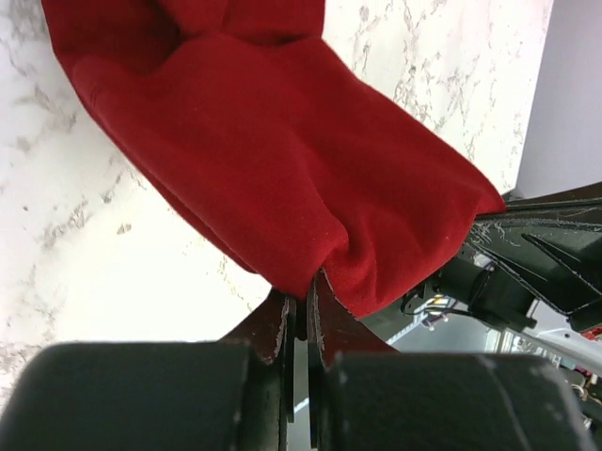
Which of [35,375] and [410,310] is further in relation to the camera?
[410,310]

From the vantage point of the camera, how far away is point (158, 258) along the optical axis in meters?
0.288

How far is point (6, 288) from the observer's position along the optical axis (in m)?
0.229

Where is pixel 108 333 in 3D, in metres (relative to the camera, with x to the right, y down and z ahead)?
(-0.152, 0.082, 0.281)

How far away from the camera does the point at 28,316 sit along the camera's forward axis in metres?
0.242

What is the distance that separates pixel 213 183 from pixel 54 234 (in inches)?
6.10

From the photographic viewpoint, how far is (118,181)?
252 mm

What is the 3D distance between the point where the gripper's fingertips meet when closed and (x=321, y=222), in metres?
0.023

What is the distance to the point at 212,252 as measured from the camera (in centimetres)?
31.8

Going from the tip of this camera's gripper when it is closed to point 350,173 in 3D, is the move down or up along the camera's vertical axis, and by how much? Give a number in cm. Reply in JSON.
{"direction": "up", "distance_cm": 4.7}

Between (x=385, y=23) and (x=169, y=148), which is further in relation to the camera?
(x=385, y=23)

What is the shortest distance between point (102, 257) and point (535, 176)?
770 millimetres

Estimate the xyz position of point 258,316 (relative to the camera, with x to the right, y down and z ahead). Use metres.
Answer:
(-0.012, 0.022, 0.092)

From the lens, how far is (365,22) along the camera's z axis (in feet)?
1.134

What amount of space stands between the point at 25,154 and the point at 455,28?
0.454 metres

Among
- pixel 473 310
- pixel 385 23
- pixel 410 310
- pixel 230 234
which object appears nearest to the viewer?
pixel 230 234

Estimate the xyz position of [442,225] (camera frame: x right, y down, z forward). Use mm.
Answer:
(68, -1, 184)

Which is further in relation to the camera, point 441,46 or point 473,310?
point 473,310

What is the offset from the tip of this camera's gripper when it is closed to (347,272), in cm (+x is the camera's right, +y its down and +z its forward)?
(1.9, 0.1, 0.7)

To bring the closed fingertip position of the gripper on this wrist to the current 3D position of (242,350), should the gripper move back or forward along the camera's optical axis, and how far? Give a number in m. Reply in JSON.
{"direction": "back", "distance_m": 0.114}

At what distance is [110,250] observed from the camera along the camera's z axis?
263 mm

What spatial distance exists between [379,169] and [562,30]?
2.111 feet

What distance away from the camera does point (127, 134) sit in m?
0.172

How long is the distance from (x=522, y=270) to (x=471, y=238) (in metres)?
0.036

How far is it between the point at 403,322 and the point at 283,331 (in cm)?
52.7

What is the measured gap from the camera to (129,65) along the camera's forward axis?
8.33 inches

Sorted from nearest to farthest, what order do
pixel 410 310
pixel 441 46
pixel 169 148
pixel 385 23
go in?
pixel 169 148 → pixel 385 23 → pixel 441 46 → pixel 410 310
